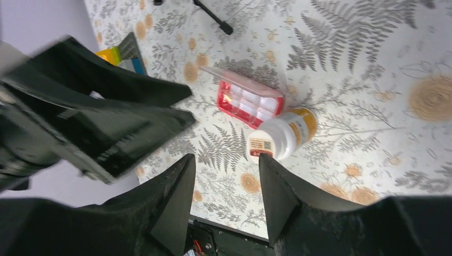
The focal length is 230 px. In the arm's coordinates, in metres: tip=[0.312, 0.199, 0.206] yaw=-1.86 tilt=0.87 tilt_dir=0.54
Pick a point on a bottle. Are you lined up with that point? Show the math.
Bottle: at (288, 130)
Where the gripper would land, going straight down: (332, 104)
Offset right in the picture ≈ -0.020 m
Offset up in the picture ≈ -0.018 m
Picture right, in the arm's axes = (cos(yaw), sin(yaw)) = (cos(-1.86), sin(-1.86)) = (-0.285, -0.958)
Picture up, in the arm's axes = (-sin(yaw), cos(yaw)) = (0.958, -0.285)
Move = offset right × picture right + offset up × picture up = -0.020 × (-0.285, -0.958) + (-0.018) × (0.958, -0.285) = (-0.012, 0.024) m
Target = tip + move = (0.312, 0.199) + (-0.012, 0.024) = (0.300, 0.223) m
Length of the move = √((-0.012)² + 0.024²) = 0.027 m
Lined up (within 0.02 m)? 0.027 ≥ 0.02, so no
